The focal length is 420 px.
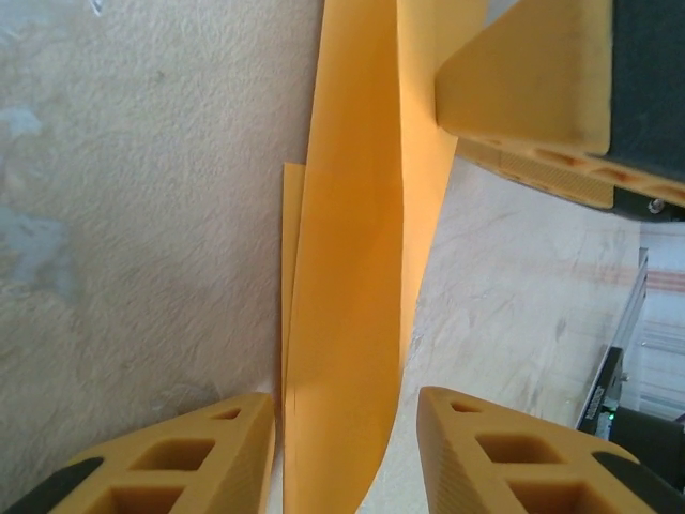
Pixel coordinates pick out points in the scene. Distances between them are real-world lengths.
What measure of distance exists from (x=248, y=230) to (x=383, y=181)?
0.034 m

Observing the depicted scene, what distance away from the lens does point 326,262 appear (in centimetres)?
10.1

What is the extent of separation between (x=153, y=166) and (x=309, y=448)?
74mm

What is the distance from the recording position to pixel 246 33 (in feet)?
0.283

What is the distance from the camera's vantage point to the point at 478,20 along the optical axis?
12.7 cm

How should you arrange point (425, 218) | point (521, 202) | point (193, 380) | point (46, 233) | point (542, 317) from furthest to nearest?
1. point (542, 317)
2. point (521, 202)
3. point (425, 218)
4. point (193, 380)
5. point (46, 233)

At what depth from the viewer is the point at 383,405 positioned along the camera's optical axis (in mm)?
103

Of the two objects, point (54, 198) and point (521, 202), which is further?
point (521, 202)

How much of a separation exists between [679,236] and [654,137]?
2.000 feet

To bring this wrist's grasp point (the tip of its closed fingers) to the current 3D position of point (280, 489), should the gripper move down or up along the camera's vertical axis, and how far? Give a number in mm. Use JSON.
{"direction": "down", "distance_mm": 26}

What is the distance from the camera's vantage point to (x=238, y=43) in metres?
0.085

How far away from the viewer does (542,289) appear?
0.813 feet

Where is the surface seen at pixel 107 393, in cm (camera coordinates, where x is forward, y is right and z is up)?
(7.3, -4.1, -2.5)

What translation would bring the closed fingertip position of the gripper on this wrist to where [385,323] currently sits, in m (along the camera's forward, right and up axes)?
(0.009, 0.011, 0.017)

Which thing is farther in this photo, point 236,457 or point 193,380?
point 193,380

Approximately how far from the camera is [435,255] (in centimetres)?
15.1

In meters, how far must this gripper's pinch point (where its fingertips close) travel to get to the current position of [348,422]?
0.012

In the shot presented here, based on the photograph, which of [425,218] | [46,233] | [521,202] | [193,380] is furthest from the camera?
[521,202]

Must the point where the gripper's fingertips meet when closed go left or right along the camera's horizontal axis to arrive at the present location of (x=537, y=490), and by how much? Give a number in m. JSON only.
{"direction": "right", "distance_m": 0.028}

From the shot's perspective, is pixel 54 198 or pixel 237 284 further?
pixel 237 284

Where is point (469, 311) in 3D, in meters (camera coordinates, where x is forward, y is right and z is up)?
(0.177, 0.056, -0.024)

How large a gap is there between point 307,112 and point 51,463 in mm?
86

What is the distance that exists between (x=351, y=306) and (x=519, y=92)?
0.059 meters

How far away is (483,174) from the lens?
17.4 cm

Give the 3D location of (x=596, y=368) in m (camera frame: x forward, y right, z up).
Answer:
(0.405, 0.253, -0.112)

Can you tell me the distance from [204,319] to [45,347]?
2.8 cm

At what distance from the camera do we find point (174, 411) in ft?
0.272
